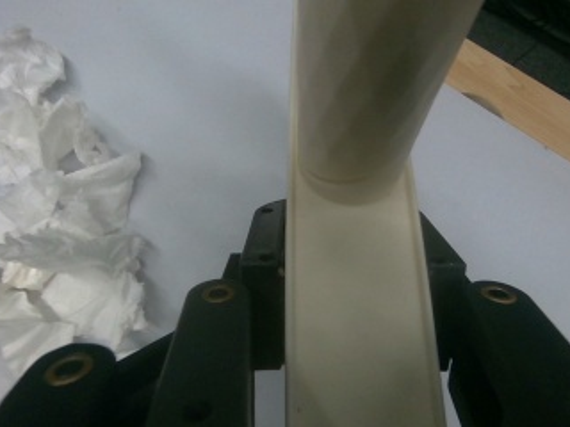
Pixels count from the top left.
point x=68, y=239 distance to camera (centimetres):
17.2
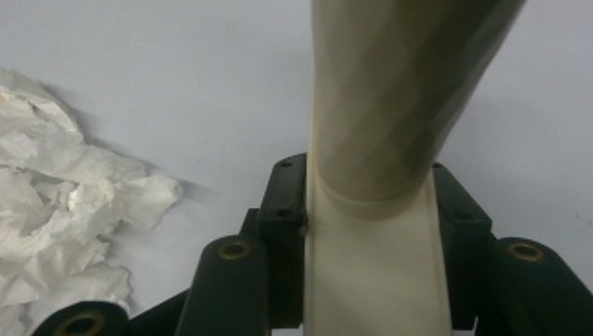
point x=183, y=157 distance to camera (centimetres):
19.5
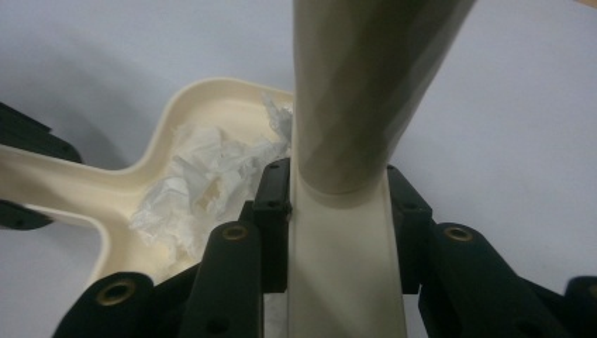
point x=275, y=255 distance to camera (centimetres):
8.1
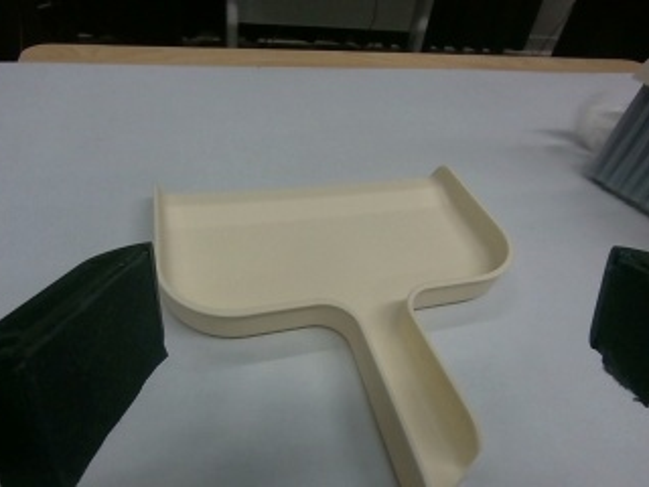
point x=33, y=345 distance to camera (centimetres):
5.7
